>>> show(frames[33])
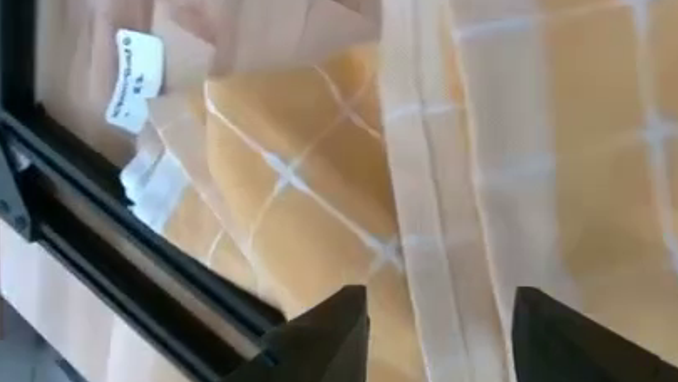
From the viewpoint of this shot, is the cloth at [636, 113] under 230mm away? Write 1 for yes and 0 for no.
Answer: 1
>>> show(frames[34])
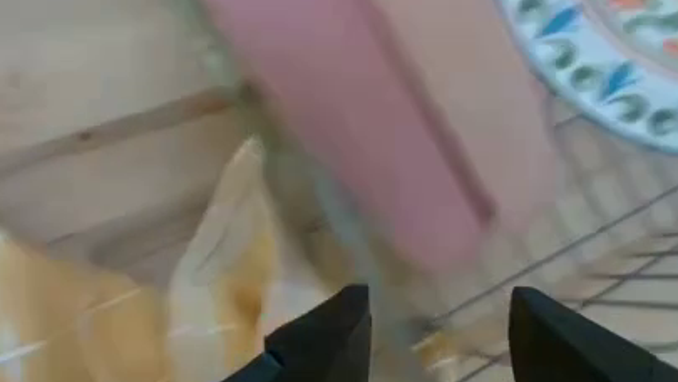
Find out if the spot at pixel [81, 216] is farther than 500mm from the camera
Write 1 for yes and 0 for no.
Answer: 0
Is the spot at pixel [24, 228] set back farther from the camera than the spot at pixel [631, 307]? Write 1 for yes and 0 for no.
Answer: 0
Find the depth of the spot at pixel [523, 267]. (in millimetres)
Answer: 282mm
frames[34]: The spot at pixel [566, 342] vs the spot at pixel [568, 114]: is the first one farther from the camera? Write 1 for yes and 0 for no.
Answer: 0
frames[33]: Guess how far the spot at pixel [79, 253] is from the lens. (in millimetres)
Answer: 345mm
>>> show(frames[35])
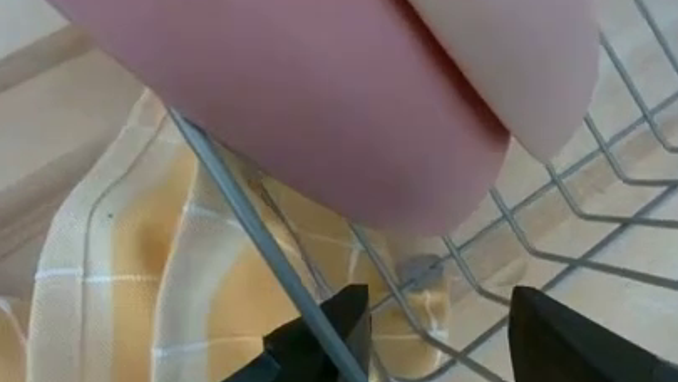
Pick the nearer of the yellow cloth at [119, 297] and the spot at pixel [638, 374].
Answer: The spot at pixel [638, 374]
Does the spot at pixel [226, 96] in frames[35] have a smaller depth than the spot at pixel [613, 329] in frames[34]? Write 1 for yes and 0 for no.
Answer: 1
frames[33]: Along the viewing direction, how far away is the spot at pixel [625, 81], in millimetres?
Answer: 145mm
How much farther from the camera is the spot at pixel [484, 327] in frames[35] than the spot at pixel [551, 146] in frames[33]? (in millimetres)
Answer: 67mm
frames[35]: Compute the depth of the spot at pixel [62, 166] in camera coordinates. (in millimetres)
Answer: 209mm
